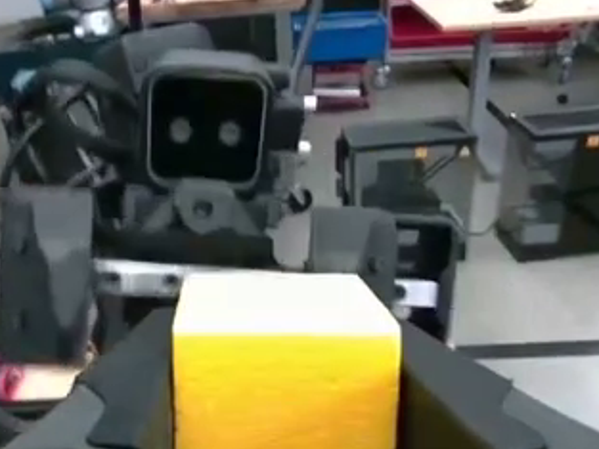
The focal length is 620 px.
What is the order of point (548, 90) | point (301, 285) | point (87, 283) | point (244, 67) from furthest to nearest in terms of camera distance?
point (548, 90) → point (244, 67) → point (87, 283) → point (301, 285)

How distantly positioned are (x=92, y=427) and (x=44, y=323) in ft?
0.46

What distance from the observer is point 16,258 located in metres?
0.19

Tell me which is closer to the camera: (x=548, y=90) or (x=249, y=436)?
(x=249, y=436)

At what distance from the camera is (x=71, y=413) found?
0.06 meters

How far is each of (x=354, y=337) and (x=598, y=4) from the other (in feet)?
10.63

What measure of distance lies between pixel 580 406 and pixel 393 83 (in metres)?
2.93

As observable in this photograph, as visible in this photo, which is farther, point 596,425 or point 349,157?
point 349,157

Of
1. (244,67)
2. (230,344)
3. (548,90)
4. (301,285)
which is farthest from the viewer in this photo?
(548,90)

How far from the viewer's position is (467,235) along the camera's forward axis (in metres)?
2.60

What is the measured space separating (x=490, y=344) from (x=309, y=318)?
212.9cm

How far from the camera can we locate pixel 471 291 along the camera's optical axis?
2351 millimetres

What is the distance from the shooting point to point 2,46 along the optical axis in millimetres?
2395

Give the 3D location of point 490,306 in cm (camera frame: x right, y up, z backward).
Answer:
(66.1, -29.0, -227.1)

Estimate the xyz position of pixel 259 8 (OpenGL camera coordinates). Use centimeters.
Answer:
(-15.9, 81.8, -234.5)

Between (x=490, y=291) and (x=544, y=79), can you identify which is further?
(x=544, y=79)

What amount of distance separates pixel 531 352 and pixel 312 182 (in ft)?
4.59

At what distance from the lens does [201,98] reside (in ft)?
0.73

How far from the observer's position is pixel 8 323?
19.0cm

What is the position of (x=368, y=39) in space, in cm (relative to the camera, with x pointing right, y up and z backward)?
(39.8, 111.3, -379.9)

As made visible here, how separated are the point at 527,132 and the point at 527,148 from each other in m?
0.06

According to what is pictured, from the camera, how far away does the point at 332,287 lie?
104 millimetres

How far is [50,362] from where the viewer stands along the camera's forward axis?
7.46 inches
